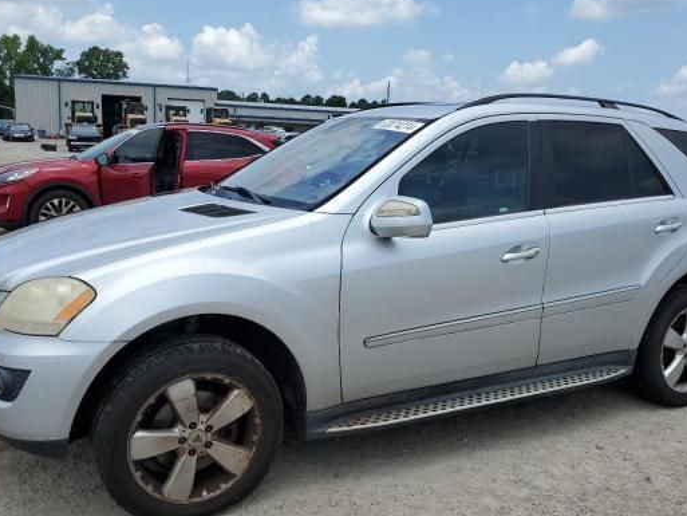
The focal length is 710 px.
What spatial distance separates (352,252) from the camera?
9.96ft

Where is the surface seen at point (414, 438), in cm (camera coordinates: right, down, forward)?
(37, 94, 372)

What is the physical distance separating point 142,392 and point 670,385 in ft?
9.86

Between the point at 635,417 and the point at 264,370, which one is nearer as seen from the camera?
the point at 264,370

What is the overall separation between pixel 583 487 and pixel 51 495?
237 cm

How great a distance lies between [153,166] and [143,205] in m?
5.86

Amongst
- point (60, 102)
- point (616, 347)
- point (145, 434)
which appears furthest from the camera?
point (60, 102)

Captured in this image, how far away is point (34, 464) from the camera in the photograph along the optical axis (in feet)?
11.1

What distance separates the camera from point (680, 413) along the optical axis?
412 cm

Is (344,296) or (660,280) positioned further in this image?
(660,280)

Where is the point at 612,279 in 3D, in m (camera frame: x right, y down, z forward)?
(1.42, 0.11, 3.75)

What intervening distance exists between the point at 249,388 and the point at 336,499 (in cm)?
69

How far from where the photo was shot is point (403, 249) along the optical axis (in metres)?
3.12

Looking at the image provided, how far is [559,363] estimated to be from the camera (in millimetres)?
3689

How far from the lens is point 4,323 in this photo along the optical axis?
8.78 ft

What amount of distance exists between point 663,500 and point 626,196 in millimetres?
1592

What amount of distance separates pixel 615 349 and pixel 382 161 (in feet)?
5.60

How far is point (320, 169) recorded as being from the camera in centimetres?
355

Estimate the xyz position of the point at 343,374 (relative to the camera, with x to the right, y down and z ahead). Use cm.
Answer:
(0, 50, 308)

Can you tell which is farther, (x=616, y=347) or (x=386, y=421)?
(x=616, y=347)

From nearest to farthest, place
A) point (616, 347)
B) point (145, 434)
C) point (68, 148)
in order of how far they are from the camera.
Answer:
point (145, 434), point (616, 347), point (68, 148)

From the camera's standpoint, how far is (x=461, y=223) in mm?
3339

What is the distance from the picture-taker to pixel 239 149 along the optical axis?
31.2ft
